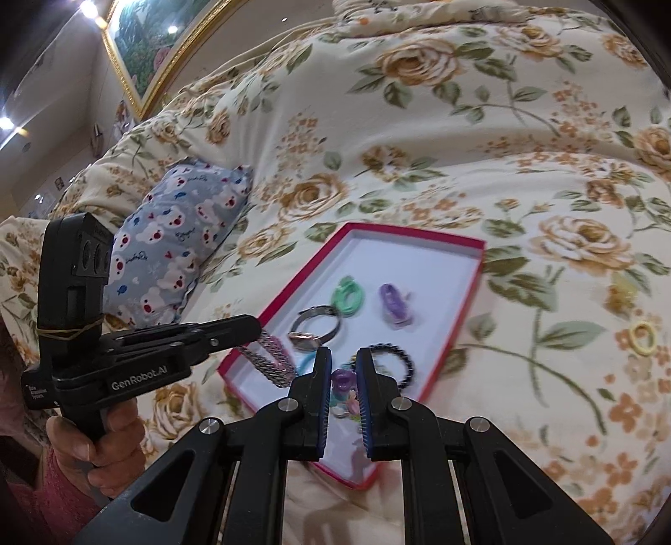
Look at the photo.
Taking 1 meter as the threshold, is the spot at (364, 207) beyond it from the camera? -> no
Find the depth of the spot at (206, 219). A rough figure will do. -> 0.60 meters
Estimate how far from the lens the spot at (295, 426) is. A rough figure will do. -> 0.07 meters
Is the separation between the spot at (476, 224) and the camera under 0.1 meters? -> no
